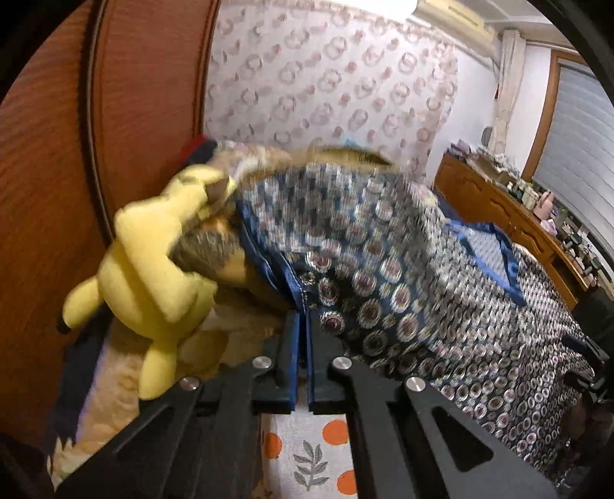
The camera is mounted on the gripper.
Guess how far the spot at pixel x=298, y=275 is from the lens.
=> around 13.1 centimetres
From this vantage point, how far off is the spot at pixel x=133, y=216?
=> around 27.1 centimetres
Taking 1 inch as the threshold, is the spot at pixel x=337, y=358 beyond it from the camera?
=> yep
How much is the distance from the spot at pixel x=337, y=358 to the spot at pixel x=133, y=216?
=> around 33.6 centimetres
